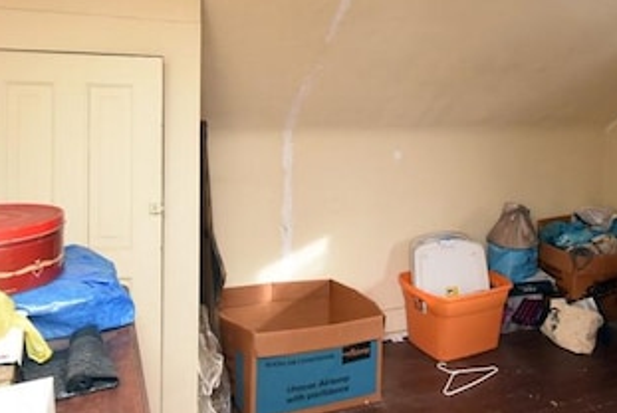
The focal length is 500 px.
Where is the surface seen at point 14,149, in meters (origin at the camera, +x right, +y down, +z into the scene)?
(-0.95, -0.20, 1.63)

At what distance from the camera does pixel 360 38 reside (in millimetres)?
2161

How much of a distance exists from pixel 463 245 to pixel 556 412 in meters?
0.94

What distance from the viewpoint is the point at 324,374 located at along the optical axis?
2452 millimetres

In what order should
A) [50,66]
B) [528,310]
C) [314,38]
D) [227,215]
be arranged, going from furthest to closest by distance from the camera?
[528,310], [227,215], [314,38], [50,66]

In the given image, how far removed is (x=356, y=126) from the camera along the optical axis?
2.87 metres

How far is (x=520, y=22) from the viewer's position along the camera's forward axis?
7.40ft

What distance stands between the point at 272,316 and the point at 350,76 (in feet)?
4.52

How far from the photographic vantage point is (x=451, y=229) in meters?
3.32

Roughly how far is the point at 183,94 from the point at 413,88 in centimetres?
134

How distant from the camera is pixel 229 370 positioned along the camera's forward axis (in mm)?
2584

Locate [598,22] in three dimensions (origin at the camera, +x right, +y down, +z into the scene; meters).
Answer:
(1.47, -0.94, 2.37)

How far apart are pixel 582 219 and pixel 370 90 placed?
198 cm

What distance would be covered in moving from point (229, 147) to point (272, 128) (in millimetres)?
258

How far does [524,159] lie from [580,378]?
54.3 inches

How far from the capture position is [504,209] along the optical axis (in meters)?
3.33

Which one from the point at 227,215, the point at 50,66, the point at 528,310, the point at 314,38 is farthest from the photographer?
the point at 528,310

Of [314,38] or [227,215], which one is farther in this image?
[227,215]

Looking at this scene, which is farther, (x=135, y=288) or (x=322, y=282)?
(x=322, y=282)

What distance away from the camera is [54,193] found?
1.69 metres

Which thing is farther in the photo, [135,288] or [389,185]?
[389,185]

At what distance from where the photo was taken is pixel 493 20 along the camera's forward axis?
86.6 inches

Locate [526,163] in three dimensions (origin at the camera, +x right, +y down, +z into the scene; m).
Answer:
(1.52, -0.32, 3.43)
